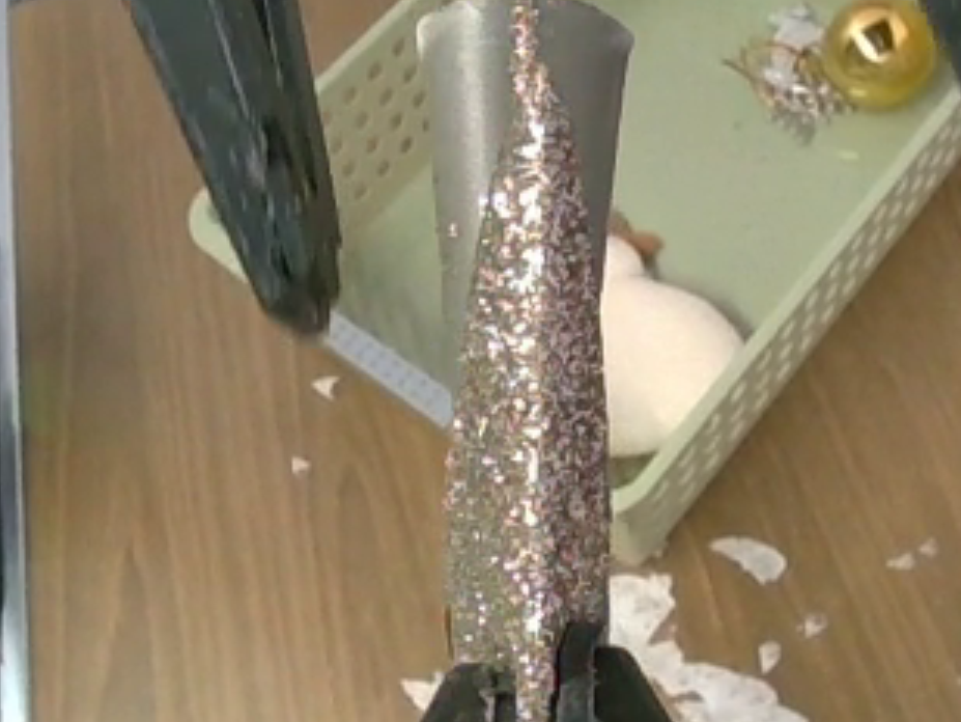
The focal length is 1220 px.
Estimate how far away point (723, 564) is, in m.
0.437
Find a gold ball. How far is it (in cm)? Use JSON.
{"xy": [878, 51], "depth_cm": 50.1}
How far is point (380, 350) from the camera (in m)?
0.409
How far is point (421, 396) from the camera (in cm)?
40.1
